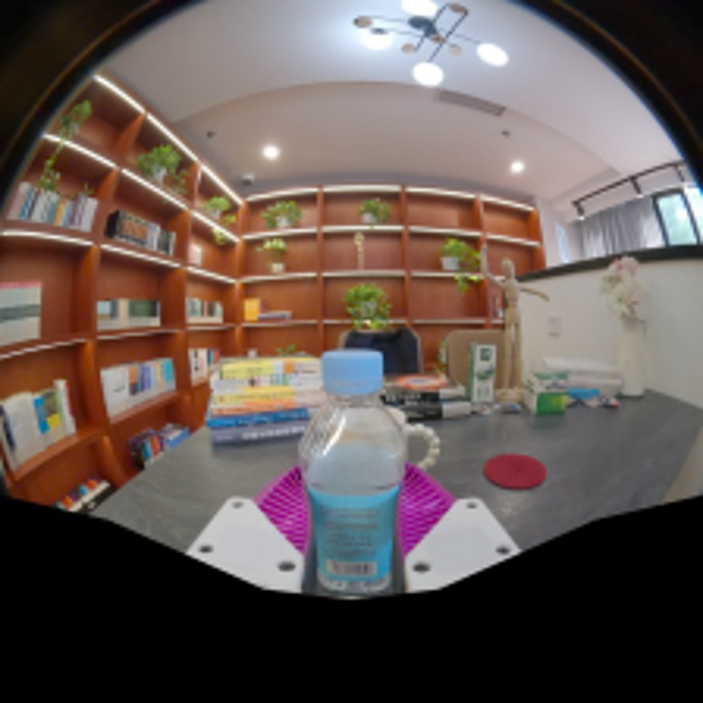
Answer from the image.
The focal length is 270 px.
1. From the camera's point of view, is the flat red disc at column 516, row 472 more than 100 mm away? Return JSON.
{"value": true}
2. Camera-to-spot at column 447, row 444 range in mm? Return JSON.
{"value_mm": 382}
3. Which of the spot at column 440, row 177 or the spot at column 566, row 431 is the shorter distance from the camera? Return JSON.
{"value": "spot at column 566, row 431"}
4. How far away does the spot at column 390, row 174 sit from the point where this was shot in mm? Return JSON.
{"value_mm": 2272}
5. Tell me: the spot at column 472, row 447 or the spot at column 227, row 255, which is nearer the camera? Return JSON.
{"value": "spot at column 472, row 447"}
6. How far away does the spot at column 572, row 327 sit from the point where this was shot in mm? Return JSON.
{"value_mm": 854}
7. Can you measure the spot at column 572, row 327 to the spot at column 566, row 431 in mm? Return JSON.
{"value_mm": 775}
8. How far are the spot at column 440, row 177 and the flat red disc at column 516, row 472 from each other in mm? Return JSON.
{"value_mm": 2803}
